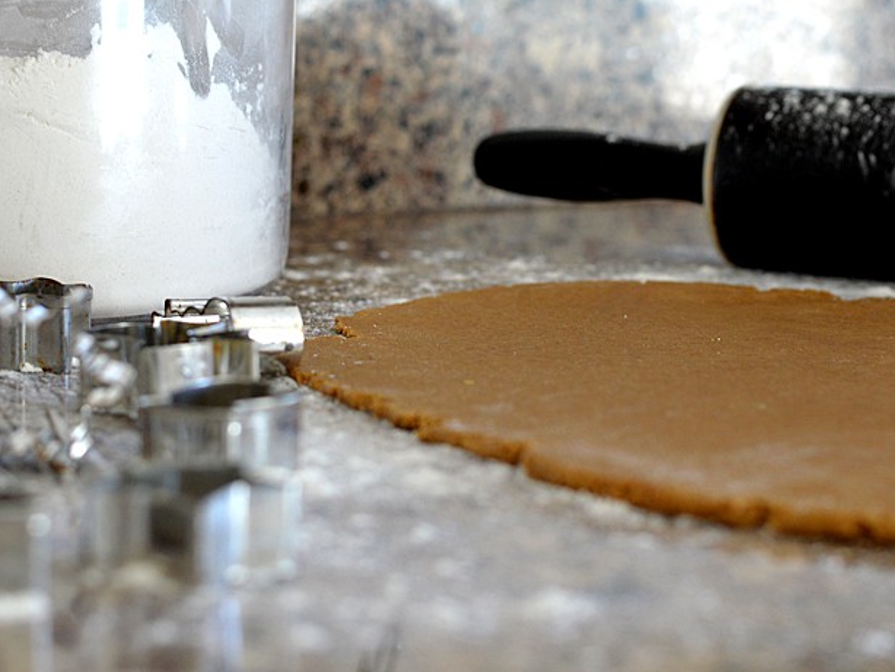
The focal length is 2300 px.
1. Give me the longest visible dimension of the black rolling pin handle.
0.103 m
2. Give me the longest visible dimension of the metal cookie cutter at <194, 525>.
0.051 m
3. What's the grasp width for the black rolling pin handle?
0.030 m
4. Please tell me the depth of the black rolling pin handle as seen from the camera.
1.031 m
